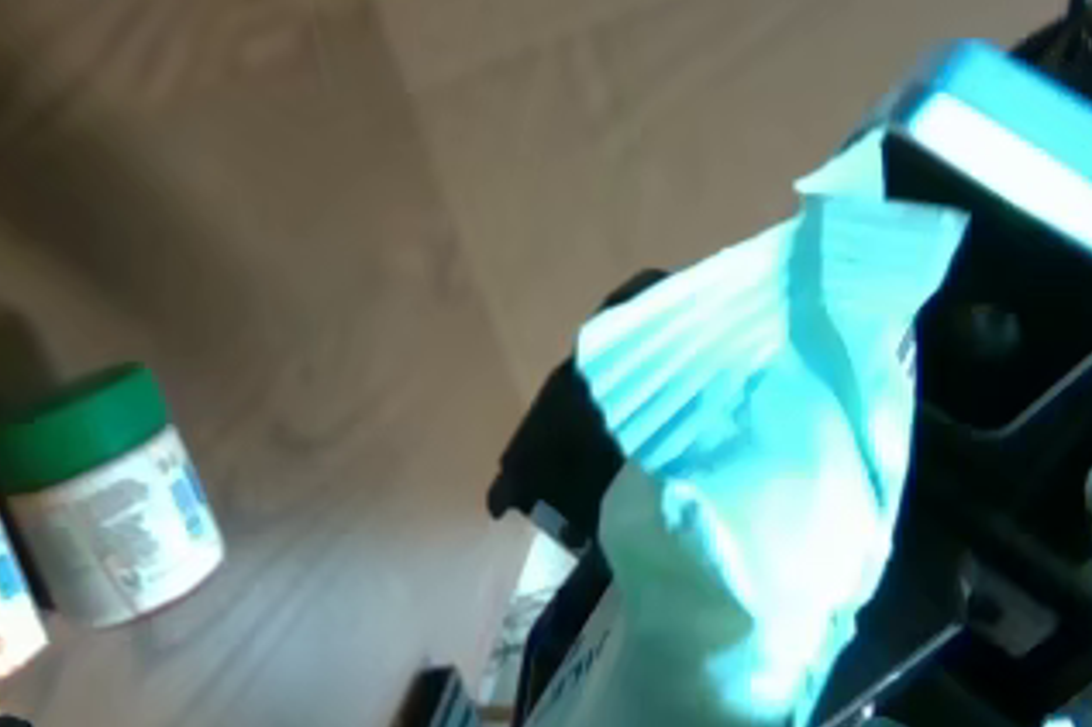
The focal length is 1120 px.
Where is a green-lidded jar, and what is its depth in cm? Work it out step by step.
Location: (87, 463)
Opposite edges: (54, 396), (153, 608)
Size in pixels = sqrt((153 - 54)^2 + (608 - 396)^2) = 234 px
Actual size: about 8.4 cm
Distance = focal length * actual size / size in pixels = 1120 * 8.4 / 234 = 40.2 cm
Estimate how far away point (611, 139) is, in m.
0.91
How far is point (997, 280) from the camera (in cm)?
14.4
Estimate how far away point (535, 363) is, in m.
1.00
